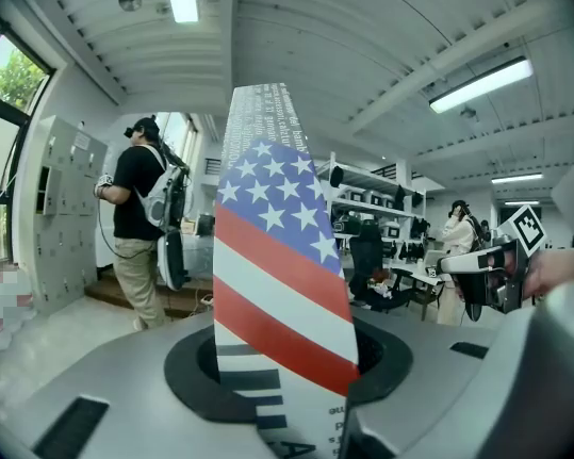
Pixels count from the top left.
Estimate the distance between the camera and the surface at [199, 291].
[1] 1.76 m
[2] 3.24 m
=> [1]
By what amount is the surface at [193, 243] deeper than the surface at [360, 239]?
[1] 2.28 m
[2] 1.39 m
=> [1]
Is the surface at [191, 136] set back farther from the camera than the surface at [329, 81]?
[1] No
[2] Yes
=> [2]
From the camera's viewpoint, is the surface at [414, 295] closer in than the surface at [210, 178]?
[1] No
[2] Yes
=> [2]
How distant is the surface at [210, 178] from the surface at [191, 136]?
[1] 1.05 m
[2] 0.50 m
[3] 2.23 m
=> [3]
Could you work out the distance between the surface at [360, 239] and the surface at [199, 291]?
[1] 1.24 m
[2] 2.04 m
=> [2]
